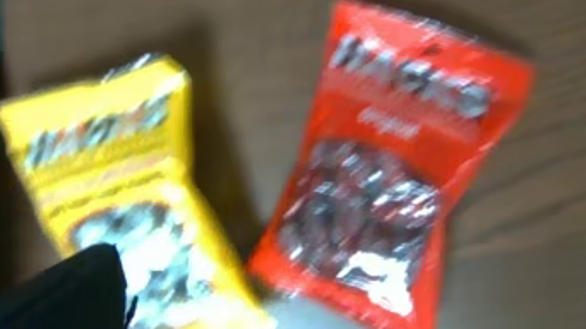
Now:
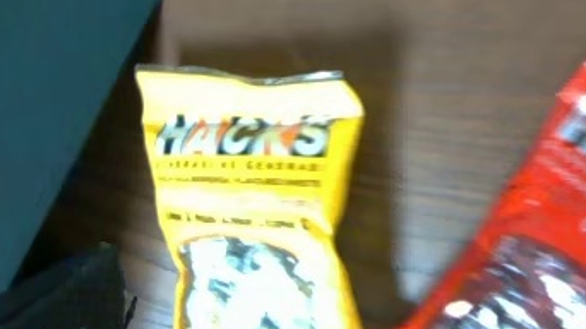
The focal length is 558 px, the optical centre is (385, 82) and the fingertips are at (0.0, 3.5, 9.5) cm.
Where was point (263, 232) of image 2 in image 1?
[130, 193]
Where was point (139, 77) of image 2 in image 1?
out of view
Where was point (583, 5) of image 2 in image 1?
out of view
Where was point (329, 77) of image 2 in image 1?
[154, 58]
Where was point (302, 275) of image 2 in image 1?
[171, 219]
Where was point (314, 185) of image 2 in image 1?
[163, 145]
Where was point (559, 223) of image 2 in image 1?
[343, 121]
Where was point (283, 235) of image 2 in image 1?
[147, 189]
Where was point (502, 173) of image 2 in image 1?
[307, 106]
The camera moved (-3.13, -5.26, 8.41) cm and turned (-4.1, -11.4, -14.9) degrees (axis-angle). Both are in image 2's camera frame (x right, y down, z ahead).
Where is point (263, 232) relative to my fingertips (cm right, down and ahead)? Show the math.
In image 1: (130, 193)
Lens distortion: small
Corrected for the turn = (130, 193) rotated by (4.1, 11.4, 14.9) degrees = (242, 96)
Disparity in y = 96 - 232 = -136 px
Pixels from centre = 96 - 82 = 14 px
Depth = (focal length * move down - pixels from centre * move ahead) / disparity = (558 * (-5.26) - 14 * 8.41) / (-136) = (-2935.08 - 117.74) / (-136) = -3052.82 / (-136) = 22.4 cm
Right of the camera = (x - centre x) * depth / focal length = (263 - 385) * 22.4 / 558 = -4.9 cm
Down from the camera = (y - centre y) * depth / focal length = (232 - 82) * 22.4 / 558 = 6.0 cm
From the fingertips = (right, down, depth) - fingertips = (-4.9, 6.0, 22.4) - (0.0, 3.5, 9.5) = (-4.9, 2.5, 12.9) cm
Between the fingers? no
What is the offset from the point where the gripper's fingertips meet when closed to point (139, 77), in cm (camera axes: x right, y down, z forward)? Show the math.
In image 1: out of view, so can't triangulate
Estimated depth ≈ 26.4 cm
Right of the camera = (x - centre x) * depth / focal length = (139 - 385) * 26.4 / 558 = -11.6 cm
Down from the camera = (y - centre y) * depth / focal length = (77 - 82) * 26.4 / 558 = -0.2 cm
From the fingertips = (right, down, depth) - fingertips = (-11.6, -0.2, 26.4) - (0.0, 3.5, 9.5) = (-11.6, -3.7, 16.9) cm
Between the fingers? no
